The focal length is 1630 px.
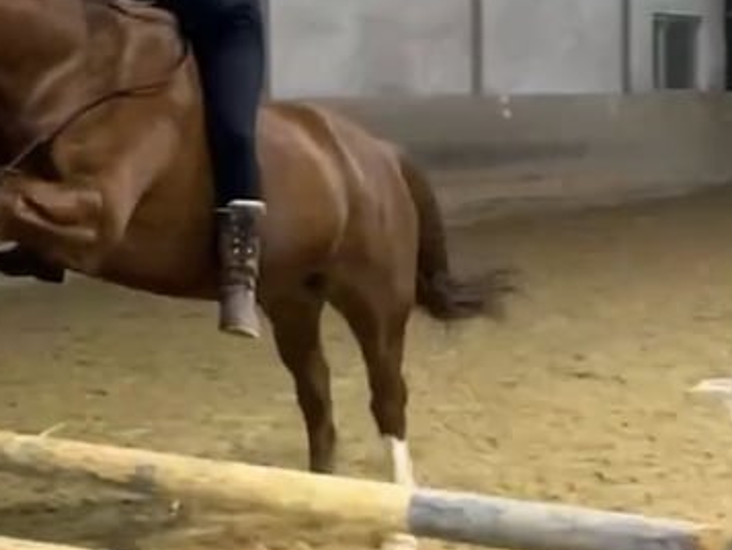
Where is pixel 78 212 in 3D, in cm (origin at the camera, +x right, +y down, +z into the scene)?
(-49, -11, 277)

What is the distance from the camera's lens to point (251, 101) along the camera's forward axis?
3.05m

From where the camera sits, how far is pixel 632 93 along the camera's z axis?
51.2ft

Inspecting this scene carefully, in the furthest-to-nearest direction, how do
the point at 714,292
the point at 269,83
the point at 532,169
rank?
the point at 532,169
the point at 269,83
the point at 714,292

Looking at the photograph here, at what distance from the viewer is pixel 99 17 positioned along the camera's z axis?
2.93 meters

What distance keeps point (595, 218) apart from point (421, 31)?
2092 millimetres

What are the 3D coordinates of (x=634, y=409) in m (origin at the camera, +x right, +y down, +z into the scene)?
(0.82, 0.41, 5.08)

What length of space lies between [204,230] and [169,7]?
0.43 m

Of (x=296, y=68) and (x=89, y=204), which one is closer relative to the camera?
(x=89, y=204)

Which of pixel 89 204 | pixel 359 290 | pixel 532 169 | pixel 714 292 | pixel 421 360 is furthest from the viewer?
pixel 532 169

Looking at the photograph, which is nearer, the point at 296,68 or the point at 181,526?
the point at 181,526

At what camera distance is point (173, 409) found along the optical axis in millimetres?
5140

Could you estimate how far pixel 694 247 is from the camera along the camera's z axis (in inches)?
397

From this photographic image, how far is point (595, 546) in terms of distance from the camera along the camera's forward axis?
2.13 m

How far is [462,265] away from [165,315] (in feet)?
6.21

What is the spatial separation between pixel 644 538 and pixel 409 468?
67.2 inches

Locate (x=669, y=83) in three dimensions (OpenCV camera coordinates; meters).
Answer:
(3.10, -1.98, 17.00)

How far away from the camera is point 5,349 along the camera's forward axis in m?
6.40

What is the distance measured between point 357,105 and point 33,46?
8270mm

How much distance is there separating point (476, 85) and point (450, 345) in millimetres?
7363

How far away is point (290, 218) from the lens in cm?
330

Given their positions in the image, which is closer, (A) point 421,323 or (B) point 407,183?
(B) point 407,183

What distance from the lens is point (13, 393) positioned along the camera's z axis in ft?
17.8
